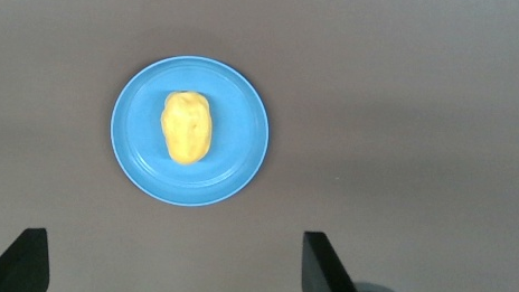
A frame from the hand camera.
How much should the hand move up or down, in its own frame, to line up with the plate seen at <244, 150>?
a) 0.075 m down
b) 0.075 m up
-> a
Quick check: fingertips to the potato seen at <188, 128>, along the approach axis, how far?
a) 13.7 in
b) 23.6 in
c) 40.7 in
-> a
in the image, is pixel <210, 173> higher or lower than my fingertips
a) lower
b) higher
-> b
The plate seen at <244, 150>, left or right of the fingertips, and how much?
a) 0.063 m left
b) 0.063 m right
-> b
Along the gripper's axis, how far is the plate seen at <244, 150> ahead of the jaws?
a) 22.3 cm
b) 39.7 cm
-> b
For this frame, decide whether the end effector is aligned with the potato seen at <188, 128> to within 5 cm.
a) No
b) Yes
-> b
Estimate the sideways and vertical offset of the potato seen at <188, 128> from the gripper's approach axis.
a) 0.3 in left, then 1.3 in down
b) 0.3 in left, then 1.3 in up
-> a
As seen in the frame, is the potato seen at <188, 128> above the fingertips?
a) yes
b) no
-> a
